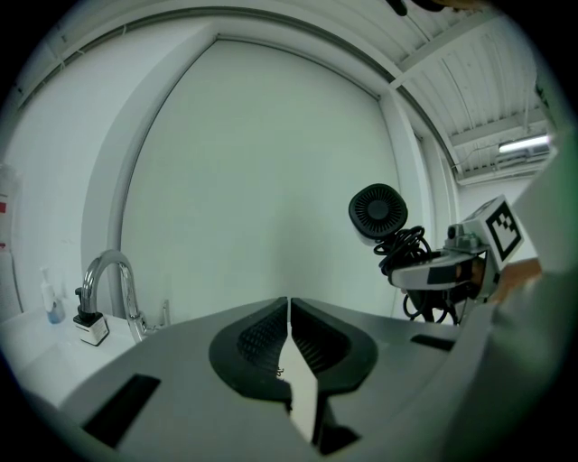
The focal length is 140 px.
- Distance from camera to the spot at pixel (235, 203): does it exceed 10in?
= Yes.
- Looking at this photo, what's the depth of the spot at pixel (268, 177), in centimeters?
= 51.4
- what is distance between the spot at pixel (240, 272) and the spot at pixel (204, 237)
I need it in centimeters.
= 17.4
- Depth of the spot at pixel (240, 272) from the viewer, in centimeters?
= 46.0
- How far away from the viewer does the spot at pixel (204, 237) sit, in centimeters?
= 42.5
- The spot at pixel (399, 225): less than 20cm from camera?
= Yes.
